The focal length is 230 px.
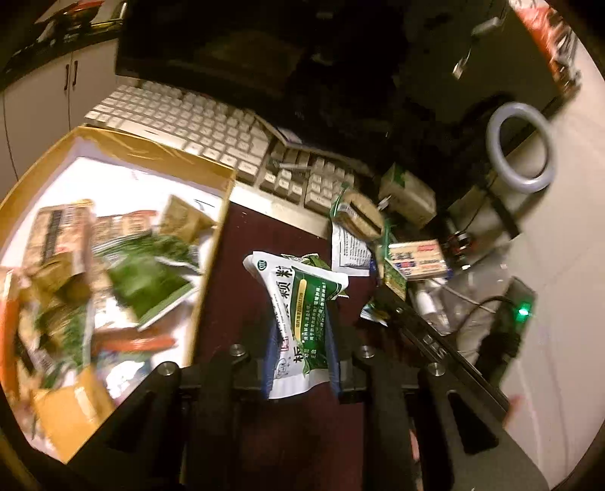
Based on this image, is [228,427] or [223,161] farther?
[223,161]

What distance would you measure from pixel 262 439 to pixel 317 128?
15.44 inches

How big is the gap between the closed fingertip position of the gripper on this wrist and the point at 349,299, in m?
0.140

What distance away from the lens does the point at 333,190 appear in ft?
1.050

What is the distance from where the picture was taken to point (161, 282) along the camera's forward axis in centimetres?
13.1

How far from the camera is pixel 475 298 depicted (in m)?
0.274

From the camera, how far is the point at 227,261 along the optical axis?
0.693 feet

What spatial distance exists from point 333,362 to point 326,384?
0.432 ft

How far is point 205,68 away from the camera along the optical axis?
0.792 ft

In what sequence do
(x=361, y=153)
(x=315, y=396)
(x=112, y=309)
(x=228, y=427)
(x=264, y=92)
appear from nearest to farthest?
(x=228, y=427)
(x=112, y=309)
(x=315, y=396)
(x=264, y=92)
(x=361, y=153)

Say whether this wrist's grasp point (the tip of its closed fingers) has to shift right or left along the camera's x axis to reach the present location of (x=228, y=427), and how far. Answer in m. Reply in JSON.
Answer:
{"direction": "left", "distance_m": 0.017}

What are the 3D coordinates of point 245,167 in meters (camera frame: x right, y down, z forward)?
(-0.065, -0.098, 0.259)

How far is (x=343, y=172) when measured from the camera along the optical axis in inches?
13.51

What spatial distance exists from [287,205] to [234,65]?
223mm

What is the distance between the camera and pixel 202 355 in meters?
0.154

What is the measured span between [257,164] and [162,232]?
0.505 ft

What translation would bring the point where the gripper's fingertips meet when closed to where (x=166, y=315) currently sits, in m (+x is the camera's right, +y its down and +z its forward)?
(-0.097, 0.013, 0.014)

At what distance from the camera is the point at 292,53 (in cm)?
22.9

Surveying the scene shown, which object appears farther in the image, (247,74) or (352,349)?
(247,74)

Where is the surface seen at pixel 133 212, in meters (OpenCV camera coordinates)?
(-0.145, -0.033, 0.164)

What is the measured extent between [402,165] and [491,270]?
0.232 m

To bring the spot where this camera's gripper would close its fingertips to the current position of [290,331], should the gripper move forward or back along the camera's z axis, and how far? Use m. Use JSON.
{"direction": "back", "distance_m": 0.025}

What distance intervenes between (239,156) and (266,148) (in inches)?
1.78

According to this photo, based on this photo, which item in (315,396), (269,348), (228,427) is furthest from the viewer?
(315,396)

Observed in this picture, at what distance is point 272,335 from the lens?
0.089 metres

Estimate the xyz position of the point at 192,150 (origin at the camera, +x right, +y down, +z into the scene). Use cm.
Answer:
(-12.6, -11.7, 23.4)

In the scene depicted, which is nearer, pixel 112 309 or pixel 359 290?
pixel 112 309
